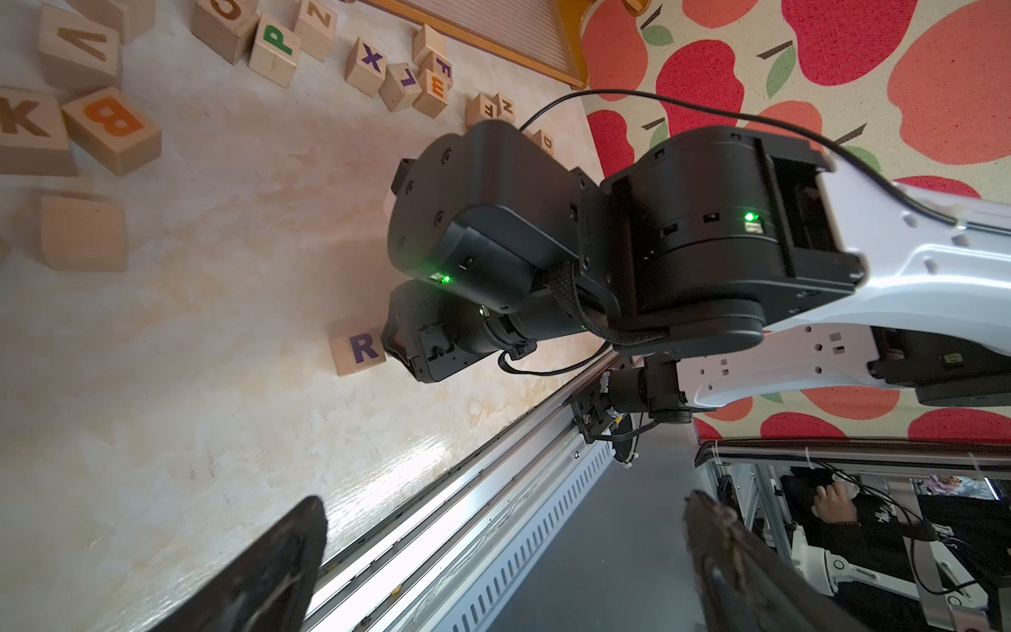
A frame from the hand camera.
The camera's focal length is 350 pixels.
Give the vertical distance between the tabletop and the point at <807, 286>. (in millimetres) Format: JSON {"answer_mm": 290}
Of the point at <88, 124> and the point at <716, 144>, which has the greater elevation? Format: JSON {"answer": "point at <716, 144>"}
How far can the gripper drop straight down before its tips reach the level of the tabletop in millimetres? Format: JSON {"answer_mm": 224}
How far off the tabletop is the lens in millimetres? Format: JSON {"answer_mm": 301}
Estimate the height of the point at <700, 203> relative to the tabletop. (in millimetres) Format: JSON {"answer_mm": 267}
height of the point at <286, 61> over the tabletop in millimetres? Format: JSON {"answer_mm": 25}
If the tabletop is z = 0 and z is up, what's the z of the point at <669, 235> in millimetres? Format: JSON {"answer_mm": 254}
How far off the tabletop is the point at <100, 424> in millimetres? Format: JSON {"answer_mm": 0}
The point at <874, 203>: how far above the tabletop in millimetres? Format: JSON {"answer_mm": 315}
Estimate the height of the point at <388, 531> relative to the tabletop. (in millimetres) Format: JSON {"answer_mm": 0}
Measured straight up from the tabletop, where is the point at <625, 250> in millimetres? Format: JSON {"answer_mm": 231}
